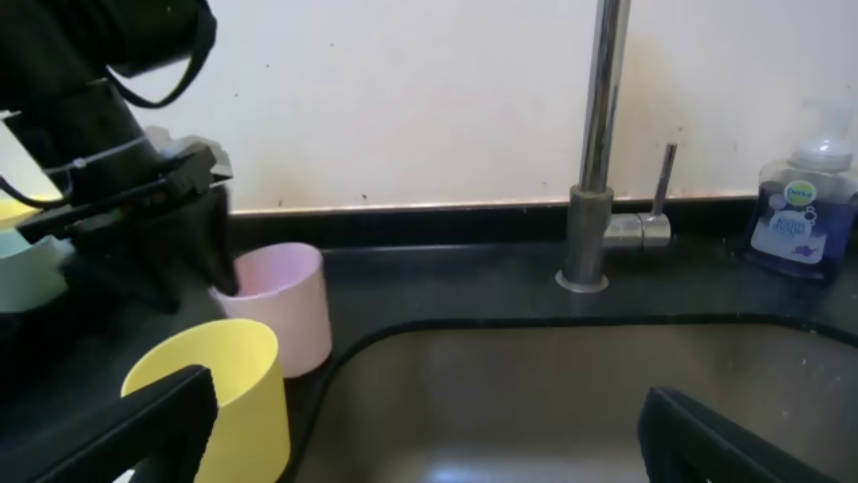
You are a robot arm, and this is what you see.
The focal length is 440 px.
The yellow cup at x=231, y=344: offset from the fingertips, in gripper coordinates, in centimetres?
left by 12.0 centimetres / down by 10.0 centimetres / forward by 13.1 centimetres

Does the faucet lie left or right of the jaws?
right

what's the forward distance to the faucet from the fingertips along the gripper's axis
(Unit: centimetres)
about 27.4 centimetres

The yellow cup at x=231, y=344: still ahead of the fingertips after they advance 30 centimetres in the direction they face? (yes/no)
no

